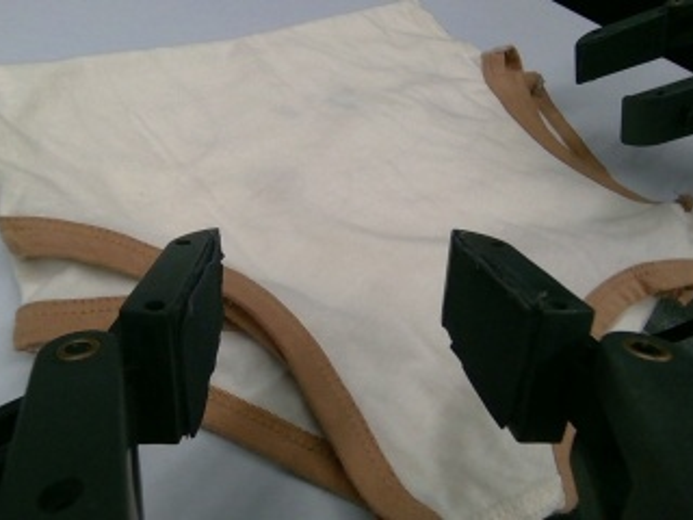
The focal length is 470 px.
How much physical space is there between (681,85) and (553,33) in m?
0.20

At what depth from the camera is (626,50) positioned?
0.25 metres

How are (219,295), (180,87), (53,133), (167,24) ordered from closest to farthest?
(219,295), (53,133), (180,87), (167,24)

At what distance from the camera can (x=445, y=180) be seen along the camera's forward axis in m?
0.21

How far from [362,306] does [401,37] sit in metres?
0.20

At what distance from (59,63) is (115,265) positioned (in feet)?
0.35

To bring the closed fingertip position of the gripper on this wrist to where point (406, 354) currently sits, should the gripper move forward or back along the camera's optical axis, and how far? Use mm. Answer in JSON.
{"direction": "forward", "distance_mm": 38}

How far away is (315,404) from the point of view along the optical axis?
12.7 cm

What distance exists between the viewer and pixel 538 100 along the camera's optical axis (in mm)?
287

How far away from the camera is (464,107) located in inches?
10.12

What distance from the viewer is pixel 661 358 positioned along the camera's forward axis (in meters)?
0.07

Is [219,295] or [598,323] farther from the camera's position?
[598,323]

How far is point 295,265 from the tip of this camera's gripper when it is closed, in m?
0.05

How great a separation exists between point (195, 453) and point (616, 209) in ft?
0.72

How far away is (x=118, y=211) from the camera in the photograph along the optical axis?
15.4cm

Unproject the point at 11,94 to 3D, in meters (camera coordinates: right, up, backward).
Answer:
(-0.126, 0.063, -0.166)

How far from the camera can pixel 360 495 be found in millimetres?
120

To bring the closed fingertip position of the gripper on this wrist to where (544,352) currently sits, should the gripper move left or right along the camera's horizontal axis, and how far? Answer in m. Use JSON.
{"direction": "right", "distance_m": 0.033}

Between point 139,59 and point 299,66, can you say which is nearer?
point 139,59

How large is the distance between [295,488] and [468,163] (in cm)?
16.5

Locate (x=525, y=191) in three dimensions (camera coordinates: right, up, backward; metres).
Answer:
(0.082, 0.032, -0.227)

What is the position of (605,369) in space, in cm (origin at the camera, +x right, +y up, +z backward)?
(3.8, -1.6, -7.2)

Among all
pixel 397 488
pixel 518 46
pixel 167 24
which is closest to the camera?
pixel 397 488

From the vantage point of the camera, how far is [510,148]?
9.69 inches

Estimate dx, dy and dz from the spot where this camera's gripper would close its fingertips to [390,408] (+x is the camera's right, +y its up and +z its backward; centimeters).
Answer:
(1.4, -3.6, -2.7)

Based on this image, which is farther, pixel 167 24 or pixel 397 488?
pixel 167 24

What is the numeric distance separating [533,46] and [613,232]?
0.632 ft
